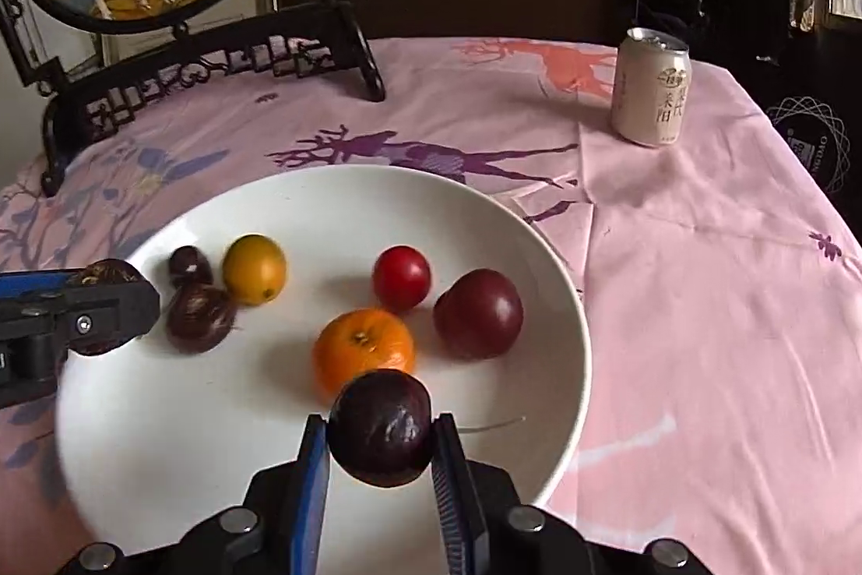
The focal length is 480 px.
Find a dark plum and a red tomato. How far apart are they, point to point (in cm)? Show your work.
Dark plum: at (379, 431), depth ≈ 11.2 cm
Red tomato: at (400, 273), depth ≈ 22.8 cm
Offset across the image ≈ 4.7 cm
Depth offset = 22.8 − 11.2 = 11.6 cm
Straight-line distance = √(offset across the image² + depth offset²) = √(4.7² + 11.6²) = 12.5 cm
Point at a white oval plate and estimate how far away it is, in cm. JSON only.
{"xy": [163, 438], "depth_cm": 21.2}
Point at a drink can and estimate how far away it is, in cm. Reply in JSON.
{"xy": [652, 68], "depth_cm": 29.1}
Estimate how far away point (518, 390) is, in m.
0.201
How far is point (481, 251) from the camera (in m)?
0.251
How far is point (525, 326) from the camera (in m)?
0.217
